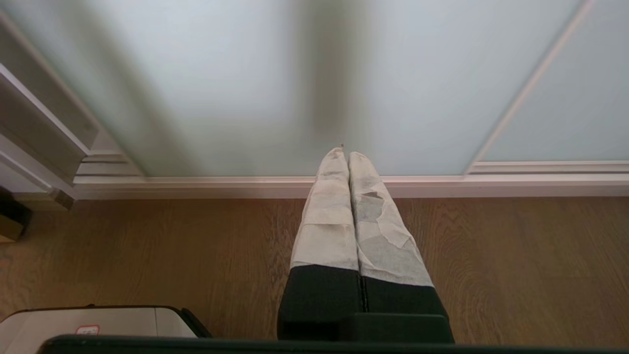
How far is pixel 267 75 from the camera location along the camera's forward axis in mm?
546

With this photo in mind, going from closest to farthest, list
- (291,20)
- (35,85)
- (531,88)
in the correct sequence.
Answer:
(291,20) → (531,88) → (35,85)

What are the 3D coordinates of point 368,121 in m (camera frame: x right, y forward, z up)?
(0.106, 0.649, 0.116)

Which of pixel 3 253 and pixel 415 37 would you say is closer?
pixel 415 37

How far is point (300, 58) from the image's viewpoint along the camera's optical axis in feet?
1.696

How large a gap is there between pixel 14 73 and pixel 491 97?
97.1 centimetres

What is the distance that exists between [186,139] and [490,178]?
0.766 m

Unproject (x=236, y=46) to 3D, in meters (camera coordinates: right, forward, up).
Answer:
(-0.127, 0.497, 0.208)

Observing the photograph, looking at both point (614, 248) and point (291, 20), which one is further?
point (614, 248)

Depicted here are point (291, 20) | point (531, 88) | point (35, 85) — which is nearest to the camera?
point (291, 20)

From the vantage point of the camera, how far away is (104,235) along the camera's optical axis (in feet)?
2.728

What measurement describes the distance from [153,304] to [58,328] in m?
0.280

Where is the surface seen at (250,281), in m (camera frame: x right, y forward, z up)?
(-0.163, 0.775, -0.254)

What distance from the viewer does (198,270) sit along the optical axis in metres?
0.789

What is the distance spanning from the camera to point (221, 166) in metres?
0.789

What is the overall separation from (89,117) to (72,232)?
0.385 meters

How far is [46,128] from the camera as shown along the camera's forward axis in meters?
0.760

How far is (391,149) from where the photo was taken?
728 millimetres

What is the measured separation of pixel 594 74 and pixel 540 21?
0.186 m

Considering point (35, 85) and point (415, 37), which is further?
point (35, 85)

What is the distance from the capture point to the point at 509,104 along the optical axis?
612 mm

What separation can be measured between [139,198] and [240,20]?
64.6 cm

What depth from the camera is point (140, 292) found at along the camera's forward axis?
0.759 m
